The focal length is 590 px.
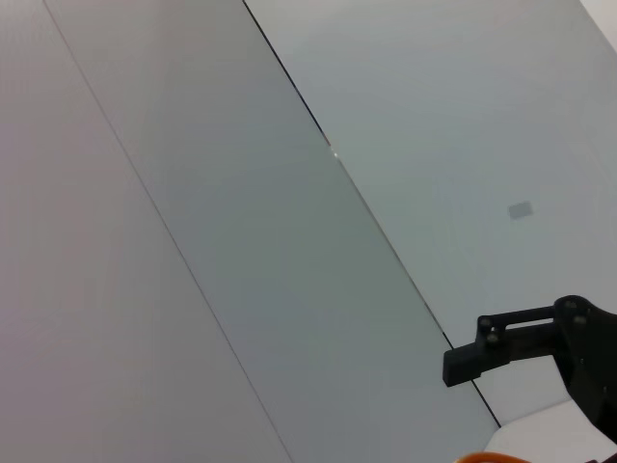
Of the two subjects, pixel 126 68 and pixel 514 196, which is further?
pixel 514 196

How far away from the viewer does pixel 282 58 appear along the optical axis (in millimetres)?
902

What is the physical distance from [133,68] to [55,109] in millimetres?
125

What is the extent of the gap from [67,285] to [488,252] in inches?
23.28

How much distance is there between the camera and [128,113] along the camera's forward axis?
64.0 cm

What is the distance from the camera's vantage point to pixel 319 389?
66.4 centimetres

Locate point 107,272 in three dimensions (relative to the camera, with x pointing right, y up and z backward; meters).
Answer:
(-0.177, -0.035, -0.536)

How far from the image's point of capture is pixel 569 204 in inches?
31.27

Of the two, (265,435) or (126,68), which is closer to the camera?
(265,435)

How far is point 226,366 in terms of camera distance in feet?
1.917

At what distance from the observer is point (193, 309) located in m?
0.591

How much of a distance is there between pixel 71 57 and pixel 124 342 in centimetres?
30.9

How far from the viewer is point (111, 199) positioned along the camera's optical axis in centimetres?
57.8

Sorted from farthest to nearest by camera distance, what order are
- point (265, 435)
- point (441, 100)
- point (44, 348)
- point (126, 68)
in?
point (441, 100) → point (126, 68) → point (265, 435) → point (44, 348)

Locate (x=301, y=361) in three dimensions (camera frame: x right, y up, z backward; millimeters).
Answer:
(-1, -144, -666)

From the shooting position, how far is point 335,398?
676 millimetres

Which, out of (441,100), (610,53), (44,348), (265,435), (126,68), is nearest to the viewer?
(44,348)

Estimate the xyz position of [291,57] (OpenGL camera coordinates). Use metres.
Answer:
(-0.016, 0.273, -0.908)

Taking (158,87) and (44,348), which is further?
(158,87)

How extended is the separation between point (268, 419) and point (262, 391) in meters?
0.029

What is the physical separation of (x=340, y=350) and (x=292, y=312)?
8.3cm

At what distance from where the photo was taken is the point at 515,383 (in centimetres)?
87.7

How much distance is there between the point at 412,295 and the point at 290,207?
252 mm
